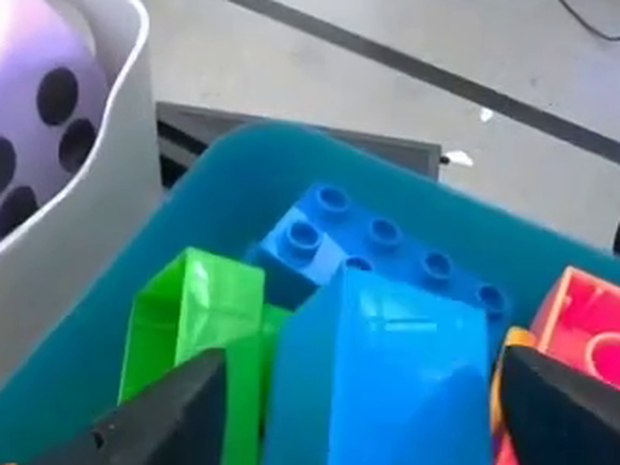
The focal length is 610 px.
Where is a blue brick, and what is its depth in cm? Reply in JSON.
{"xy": [378, 416], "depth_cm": 8.8}
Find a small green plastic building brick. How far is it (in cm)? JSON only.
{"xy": [197, 307], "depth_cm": 10.9}
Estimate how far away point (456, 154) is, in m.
1.413
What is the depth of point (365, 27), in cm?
167.3
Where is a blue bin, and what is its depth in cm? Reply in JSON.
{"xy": [269, 159], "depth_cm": 16.3}
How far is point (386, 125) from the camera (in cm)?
146.1
